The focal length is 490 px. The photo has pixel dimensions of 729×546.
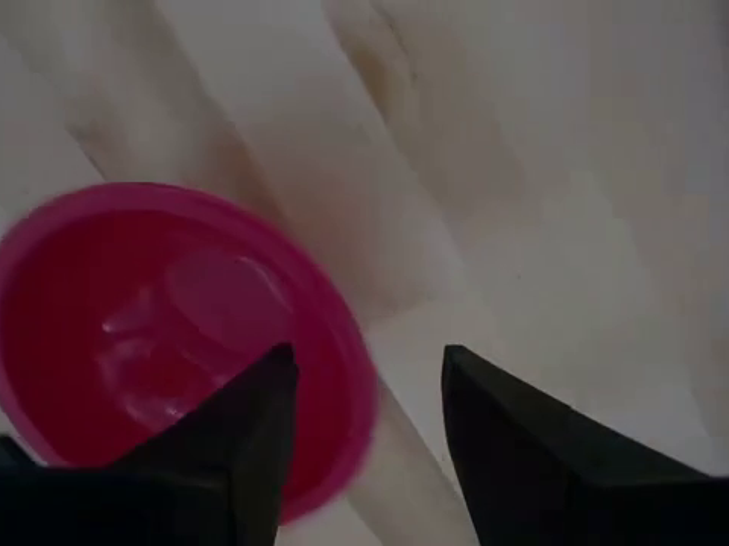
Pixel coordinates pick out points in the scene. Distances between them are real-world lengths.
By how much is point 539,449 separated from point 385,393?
0.404 feet

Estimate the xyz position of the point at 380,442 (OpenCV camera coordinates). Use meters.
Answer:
(0.006, 0.068, 0.198)

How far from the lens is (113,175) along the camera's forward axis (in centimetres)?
16.2

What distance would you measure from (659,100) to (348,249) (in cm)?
9.6

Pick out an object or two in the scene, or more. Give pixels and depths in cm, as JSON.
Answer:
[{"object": "pink bowl", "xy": [152, 334], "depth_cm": 15.4}]

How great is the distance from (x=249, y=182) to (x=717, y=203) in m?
0.14

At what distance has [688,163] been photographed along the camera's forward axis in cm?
14.3

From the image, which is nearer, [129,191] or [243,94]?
[129,191]

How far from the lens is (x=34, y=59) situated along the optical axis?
0.485 ft

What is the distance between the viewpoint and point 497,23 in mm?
132

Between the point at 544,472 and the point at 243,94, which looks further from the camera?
the point at 243,94

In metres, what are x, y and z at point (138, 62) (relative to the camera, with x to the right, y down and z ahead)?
(-0.069, -0.064, 0.145)

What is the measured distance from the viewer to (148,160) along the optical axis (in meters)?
0.16

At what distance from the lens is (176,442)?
60mm

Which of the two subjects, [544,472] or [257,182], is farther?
[257,182]

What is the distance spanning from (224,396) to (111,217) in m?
0.07

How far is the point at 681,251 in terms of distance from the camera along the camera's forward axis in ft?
0.50

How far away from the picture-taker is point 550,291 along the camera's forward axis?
16.3 centimetres
